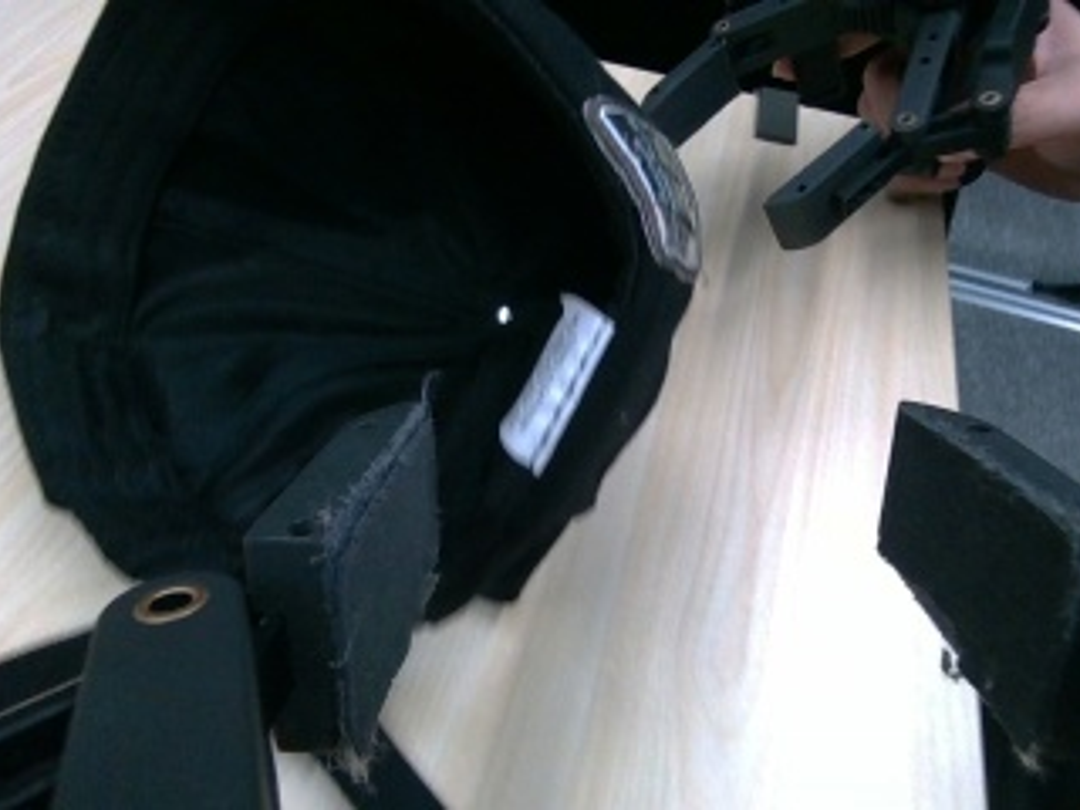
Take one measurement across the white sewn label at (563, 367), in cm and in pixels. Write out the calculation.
Physical span ≈ 3.1 cm
Opposite edges: (517, 465), (592, 306)
Span in the image = √((592 − 517)² + (465 − 306)²) = 176 px
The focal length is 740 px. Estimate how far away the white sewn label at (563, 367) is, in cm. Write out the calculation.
Depth = focal length × physical span / span in the image = 740 × 3.1 / 176 = 13.0 cm
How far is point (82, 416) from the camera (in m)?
0.202
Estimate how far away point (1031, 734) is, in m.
0.074
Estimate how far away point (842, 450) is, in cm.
25.2
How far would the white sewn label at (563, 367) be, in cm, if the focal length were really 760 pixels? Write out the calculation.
Depth = focal length × physical span / span in the image = 760 × 3.1 / 176 = 13.4 cm
